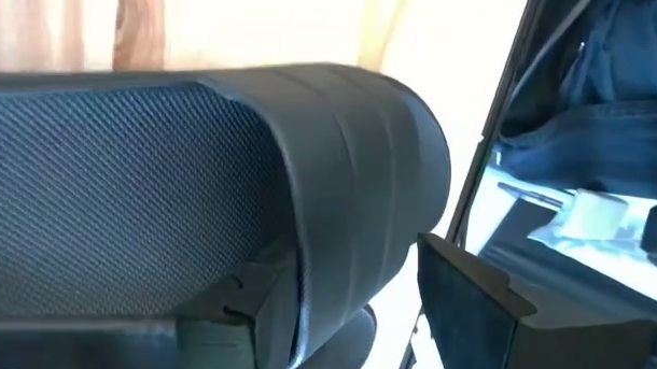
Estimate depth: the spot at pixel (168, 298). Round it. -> Roughly 12 centimetres.
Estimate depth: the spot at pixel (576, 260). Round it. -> Roughly 158 centimetres.
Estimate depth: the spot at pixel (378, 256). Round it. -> Roughly 14 centimetres.
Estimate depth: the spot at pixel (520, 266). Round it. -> Roughly 173 centimetres.
